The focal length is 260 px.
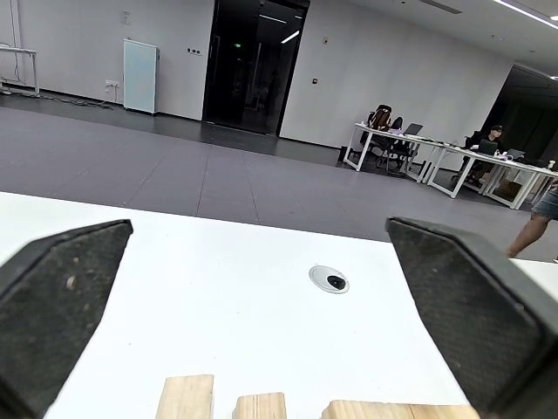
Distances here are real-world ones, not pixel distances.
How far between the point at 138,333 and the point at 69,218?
0.246m

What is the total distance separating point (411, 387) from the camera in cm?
26.6

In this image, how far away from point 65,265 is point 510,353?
0.097 meters

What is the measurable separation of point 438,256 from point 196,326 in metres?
0.260

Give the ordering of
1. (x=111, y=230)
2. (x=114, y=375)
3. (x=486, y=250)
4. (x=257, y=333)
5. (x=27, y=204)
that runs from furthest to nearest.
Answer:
1. (x=27, y=204)
2. (x=257, y=333)
3. (x=114, y=375)
4. (x=111, y=230)
5. (x=486, y=250)

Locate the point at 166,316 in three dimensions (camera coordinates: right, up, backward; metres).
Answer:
(-0.114, -0.102, -0.277)

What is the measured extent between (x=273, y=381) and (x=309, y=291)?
142 millimetres

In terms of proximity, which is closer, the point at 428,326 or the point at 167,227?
the point at 428,326

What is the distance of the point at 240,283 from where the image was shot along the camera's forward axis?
0.348 metres

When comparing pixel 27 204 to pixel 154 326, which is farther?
pixel 27 204

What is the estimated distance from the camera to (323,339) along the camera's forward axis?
29.5 cm

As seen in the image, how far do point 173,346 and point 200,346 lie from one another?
24mm

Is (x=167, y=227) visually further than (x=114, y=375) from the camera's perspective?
Yes

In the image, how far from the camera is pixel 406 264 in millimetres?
85

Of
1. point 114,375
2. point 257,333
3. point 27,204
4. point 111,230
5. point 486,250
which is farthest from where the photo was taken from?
point 27,204

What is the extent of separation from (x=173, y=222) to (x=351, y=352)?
33.1cm

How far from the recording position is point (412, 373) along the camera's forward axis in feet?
0.920

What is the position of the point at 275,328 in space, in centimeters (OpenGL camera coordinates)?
(0.0, -12.2, -29.3)

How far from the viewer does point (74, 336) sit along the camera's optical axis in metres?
0.068

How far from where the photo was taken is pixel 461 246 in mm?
63

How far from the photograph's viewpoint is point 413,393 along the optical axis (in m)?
0.260

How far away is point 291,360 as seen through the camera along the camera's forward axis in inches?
10.36

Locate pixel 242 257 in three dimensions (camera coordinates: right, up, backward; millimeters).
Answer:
(-49, -59, -398)
